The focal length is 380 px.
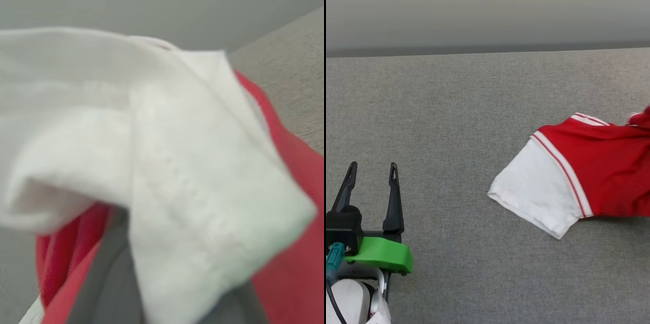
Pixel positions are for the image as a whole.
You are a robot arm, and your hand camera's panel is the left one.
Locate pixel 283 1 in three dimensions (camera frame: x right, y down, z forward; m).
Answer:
(0.182, -0.238, 0.542)

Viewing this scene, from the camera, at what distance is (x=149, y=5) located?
581 mm

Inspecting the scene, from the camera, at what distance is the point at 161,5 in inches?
22.85

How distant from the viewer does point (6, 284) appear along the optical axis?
39.0 centimetres

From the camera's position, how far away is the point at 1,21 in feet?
2.15

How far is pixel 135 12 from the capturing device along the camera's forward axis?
0.59m

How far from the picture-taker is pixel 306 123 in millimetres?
245

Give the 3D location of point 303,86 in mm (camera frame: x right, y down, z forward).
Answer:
(101, -54, 265)

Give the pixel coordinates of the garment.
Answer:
(125,167)

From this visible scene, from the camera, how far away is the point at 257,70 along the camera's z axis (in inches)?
12.34

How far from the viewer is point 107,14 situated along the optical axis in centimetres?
60.9
